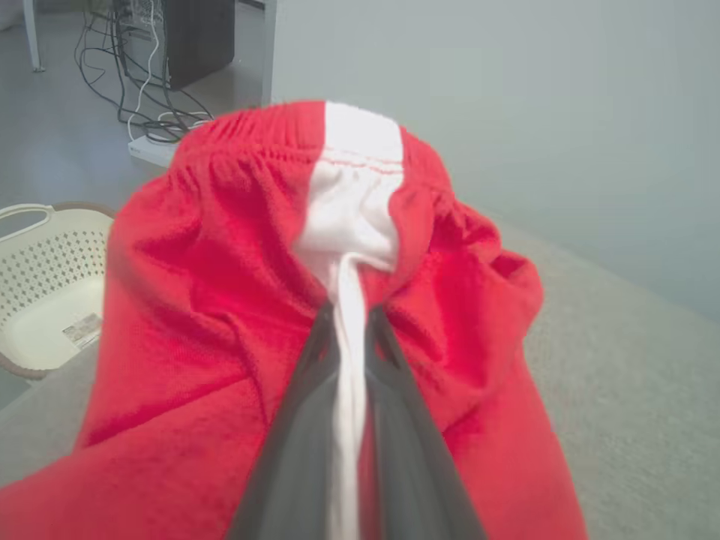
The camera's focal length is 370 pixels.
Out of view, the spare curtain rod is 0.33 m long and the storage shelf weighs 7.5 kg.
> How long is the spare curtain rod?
The spare curtain rod is 0.33 m long.
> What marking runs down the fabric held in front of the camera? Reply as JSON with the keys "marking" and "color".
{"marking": "stripe", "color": "white"}
> How far would I have to move to get from the spot at column 679, row 55 to the cream perforated basket seen at column 22, row 285 in a straight line? Use a full sentence.
The straight-line distance between the spot at column 679, row 55 and the cream perforated basket seen at column 22, row 285 is 95.5 centimeters.
> For my depth test, please say which of the spot at column 696, row 352 and the cream perforated basket seen at column 22, row 285 is the farther object. Use a full sentence.
Out of the spot at column 696, row 352 and the cream perforated basket seen at column 22, row 285, the one further from the camera is the cream perforated basket seen at column 22, row 285.
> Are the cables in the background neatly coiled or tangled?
The cables are tangled in a loose heap.
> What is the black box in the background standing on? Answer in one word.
Floor
> Identify the one closer to the camera: the spot at column 133, row 91 or the spot at column 444, row 133. Use a full sentence.
Between the spot at column 133, row 91 and the spot at column 444, row 133, the lens is nearest to the spot at column 444, row 133.
